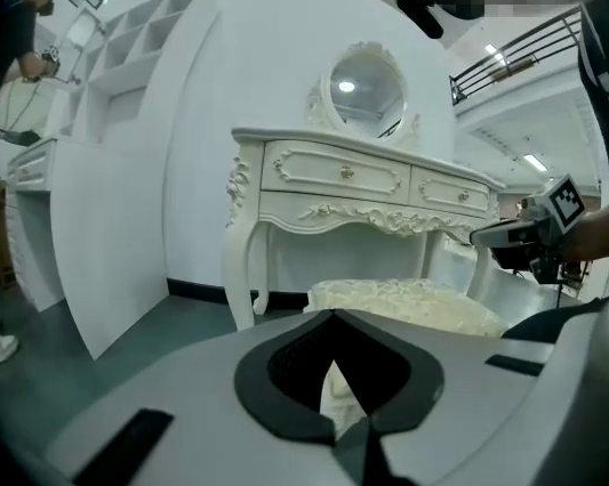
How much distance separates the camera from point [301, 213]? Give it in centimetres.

Point [301, 213] sits about 30.7 cm away.

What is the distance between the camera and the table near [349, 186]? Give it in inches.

It's roughly 11.9 in from the lens.

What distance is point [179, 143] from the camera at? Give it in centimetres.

65.0 cm, roughly.

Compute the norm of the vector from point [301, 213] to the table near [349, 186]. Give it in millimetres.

Roughly 103 mm.

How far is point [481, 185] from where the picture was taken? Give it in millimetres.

The camera is 312 mm from point [481, 185].

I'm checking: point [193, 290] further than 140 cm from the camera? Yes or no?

No

